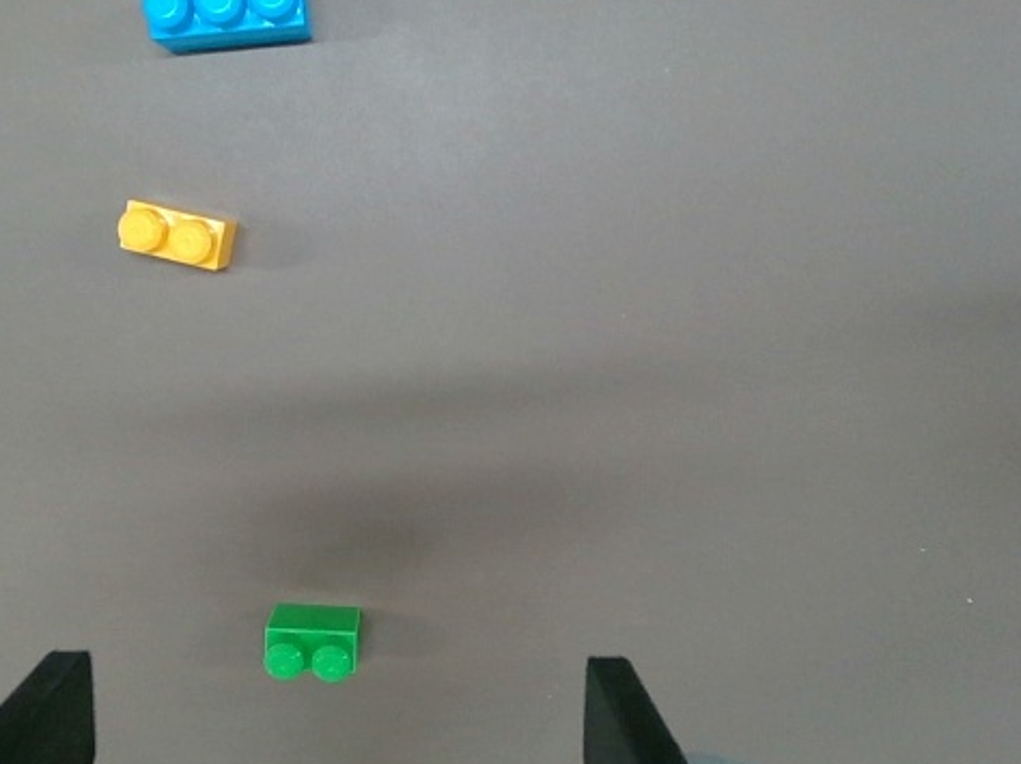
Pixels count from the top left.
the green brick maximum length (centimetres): 6
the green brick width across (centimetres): 4
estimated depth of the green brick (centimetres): 56
